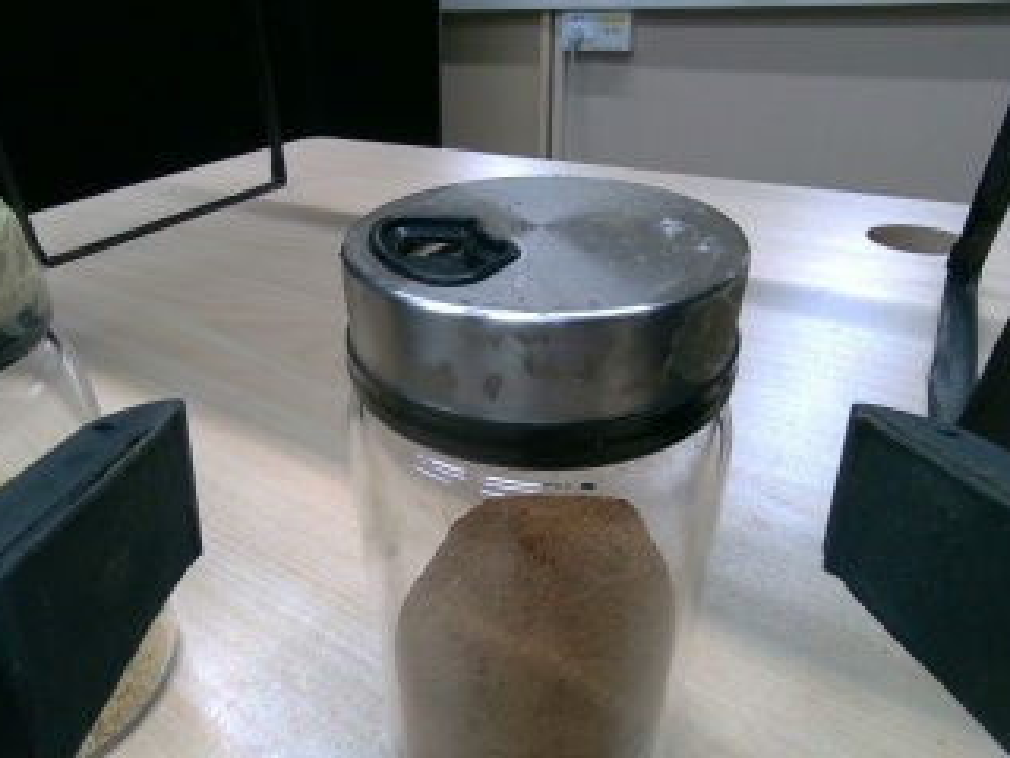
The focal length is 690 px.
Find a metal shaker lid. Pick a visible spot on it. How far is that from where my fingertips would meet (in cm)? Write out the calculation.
Where the fingertips would meet: at (498, 419), depth: about 11.2 cm
Metal shaker lid: at (544, 292), depth: about 7.8 cm
Ahead = object depth - fingertip depth = 7.8 - 11.2 = -3.4 cm
Right of the fingertips: about 0.3 cm
Down from the fingertips: about -1.6 cm
Distance = sqrt(ahead^2 + right^2 + down^2) = sqrt((-3.4)^2 + 0.3^2 + (-1.6)^2) = 3.8 cm
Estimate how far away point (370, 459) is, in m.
0.100
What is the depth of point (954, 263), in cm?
31.9
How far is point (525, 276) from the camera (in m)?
0.082
